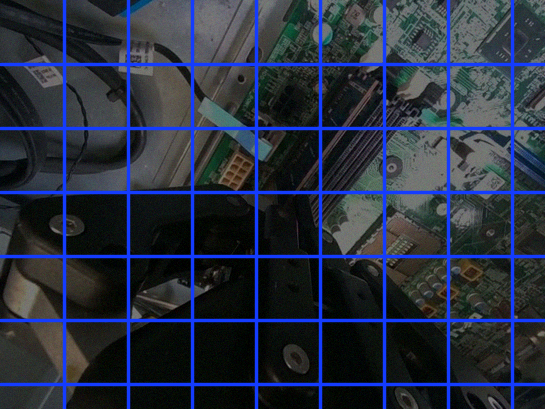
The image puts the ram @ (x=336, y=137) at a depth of 13.7 centimetres.
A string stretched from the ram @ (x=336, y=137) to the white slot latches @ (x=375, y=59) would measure 3.3 centimetres.
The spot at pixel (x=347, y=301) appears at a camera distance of 8.6 centimetres.
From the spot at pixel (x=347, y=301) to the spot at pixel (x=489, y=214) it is 14.1 centimetres.
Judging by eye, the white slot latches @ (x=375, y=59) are 13.0 centimetres from the camera.
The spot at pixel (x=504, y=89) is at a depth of 15.1 centimetres.
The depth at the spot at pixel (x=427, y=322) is 10.1 centimetres.
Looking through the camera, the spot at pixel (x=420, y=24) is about 13.9 centimetres away.
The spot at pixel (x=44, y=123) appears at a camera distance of 17.2 centimetres.
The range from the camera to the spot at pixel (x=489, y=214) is 18.3 centimetres.
